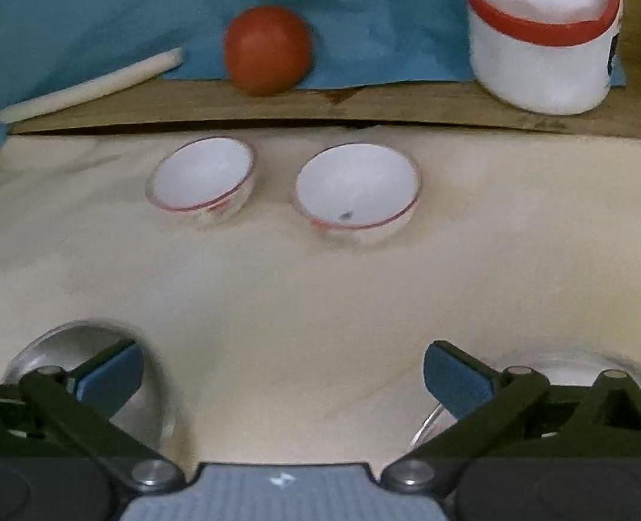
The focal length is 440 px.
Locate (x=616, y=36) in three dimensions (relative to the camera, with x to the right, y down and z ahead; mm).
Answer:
(190, -135, 204)

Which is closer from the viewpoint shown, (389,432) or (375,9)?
(389,432)

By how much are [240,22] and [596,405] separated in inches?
12.45

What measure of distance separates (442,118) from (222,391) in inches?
8.86

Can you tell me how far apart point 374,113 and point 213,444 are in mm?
236

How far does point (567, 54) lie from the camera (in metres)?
0.210

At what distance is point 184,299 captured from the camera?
283mm

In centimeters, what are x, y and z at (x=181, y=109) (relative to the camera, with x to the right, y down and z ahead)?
(-11.2, -12.3, 33.3)

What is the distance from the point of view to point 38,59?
353mm

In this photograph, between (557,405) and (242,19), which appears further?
(242,19)

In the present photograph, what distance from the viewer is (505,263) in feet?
0.871

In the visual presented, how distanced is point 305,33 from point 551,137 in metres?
0.190

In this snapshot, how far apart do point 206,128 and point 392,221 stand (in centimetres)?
22.8

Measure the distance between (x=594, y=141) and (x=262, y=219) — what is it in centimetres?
24.4

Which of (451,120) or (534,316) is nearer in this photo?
(534,316)

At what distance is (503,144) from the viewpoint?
0.931 feet

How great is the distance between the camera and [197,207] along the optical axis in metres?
0.292

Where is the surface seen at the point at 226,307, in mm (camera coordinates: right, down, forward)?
(-60, 30, 276)

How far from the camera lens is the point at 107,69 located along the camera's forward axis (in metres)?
0.378

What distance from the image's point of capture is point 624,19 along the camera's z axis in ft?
0.853

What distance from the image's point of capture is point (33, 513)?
0.039 meters

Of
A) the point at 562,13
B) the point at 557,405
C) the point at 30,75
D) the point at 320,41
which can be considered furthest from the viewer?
the point at 30,75

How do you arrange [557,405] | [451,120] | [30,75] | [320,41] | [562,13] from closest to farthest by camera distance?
[557,405] → [562,13] → [451,120] → [320,41] → [30,75]
